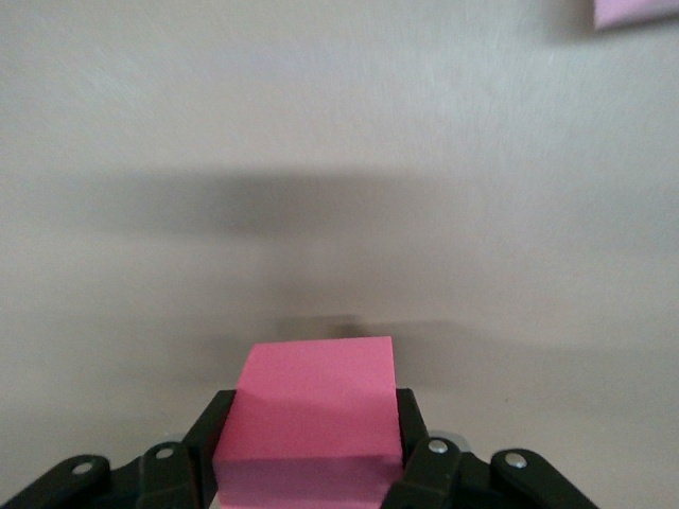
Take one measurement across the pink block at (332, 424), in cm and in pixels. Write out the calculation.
Real size ≈ 5.5 cm
Endpoints: (223, 430), (397, 421)
Apparent size = sqrt((397 - 223)^2 + (430 - 421)^2) = 174 px
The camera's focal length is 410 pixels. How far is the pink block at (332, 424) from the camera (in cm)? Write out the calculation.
Distance = focal length * real size / apparent size = 410 * 5.5 / 174 = 13.0 cm
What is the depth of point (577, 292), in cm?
19.0
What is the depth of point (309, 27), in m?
0.17
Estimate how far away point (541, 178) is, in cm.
17.8
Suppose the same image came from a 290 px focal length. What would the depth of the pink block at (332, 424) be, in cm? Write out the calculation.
Distance = focal length * real size / apparent size = 290 * 5.5 / 174 = 9.2 cm
